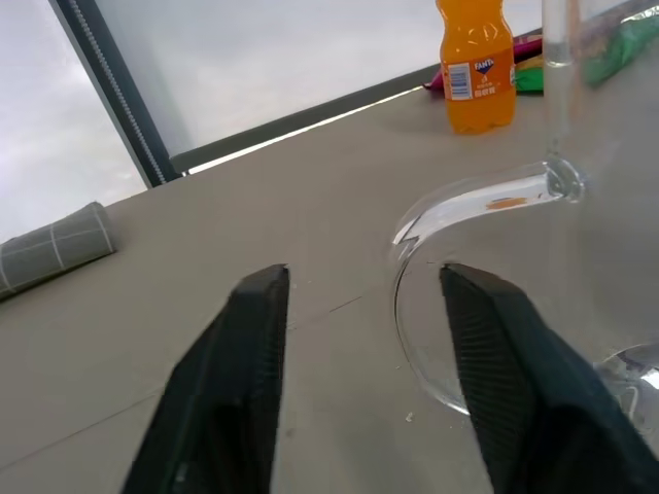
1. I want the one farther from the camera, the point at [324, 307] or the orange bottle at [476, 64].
The orange bottle at [476, 64].
